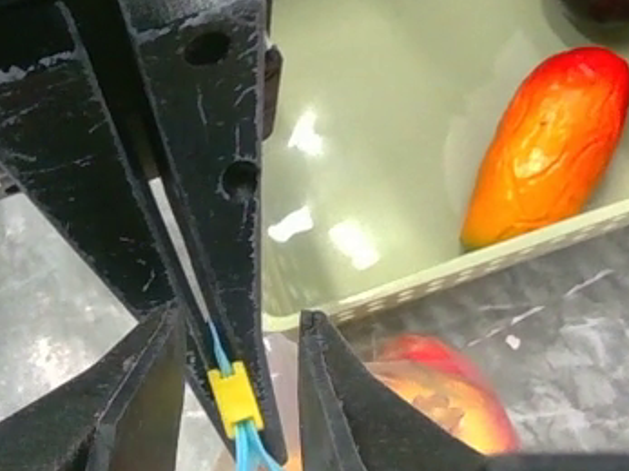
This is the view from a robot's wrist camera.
The camera sees pixel (106,334) at a depth of 16.4 inches.
Along the camera's viewing axis, the tray @ (390,105) is 17.1 inches out.
Comparing pixel (82,57) with pixel (435,57), the nearer to the camera is pixel (82,57).
Depth-wise, pixel (548,91) exceeds pixel (82,131) by 10.0 inches.
The actual distance between the tray @ (390,105) and pixel (435,57) is close to 1.5 inches.
Seen from the camera, pixel (408,334) lies at a depth of 15.8 inches.
